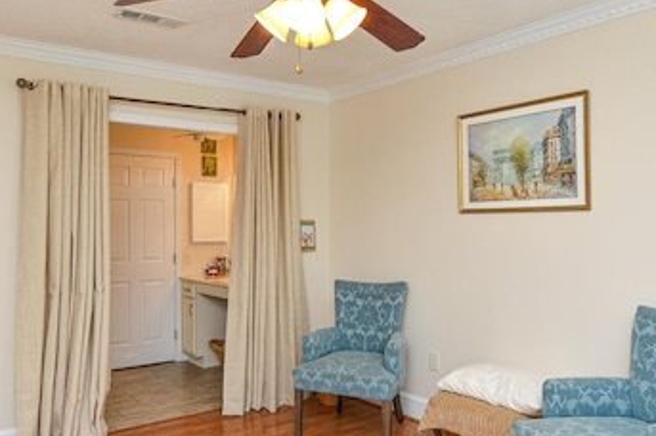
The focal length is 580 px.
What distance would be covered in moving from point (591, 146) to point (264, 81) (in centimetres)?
240

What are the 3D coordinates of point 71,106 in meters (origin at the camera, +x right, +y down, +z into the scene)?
(-1.60, -0.69, 3.51)

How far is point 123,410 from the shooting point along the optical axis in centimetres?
422

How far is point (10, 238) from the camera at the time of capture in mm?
3435

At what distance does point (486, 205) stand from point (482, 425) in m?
1.32

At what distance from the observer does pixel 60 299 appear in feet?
11.2

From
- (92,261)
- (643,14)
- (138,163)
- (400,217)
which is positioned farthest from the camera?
(138,163)

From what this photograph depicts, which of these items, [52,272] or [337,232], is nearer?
[52,272]

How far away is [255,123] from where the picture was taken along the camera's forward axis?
4.34m

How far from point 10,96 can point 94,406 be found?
1977mm

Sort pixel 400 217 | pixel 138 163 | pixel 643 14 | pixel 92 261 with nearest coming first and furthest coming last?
pixel 643 14
pixel 92 261
pixel 400 217
pixel 138 163

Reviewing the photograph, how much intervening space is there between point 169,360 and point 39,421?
2452 mm

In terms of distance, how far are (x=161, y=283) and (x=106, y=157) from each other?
7.95 ft

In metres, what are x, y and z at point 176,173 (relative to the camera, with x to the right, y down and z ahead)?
(-1.57, -0.46, 5.92)

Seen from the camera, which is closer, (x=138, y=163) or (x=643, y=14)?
(x=643, y=14)

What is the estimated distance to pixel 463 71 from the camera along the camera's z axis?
3857mm

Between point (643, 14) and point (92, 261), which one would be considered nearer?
point (643, 14)

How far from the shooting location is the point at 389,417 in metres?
3.47

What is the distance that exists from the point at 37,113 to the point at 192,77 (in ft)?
3.76

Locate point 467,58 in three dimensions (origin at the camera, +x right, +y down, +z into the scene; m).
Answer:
(0.88, -1.02, 3.81)

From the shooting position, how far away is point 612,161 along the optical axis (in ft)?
10.2

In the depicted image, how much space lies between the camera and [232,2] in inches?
116

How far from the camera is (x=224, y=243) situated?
6269 mm
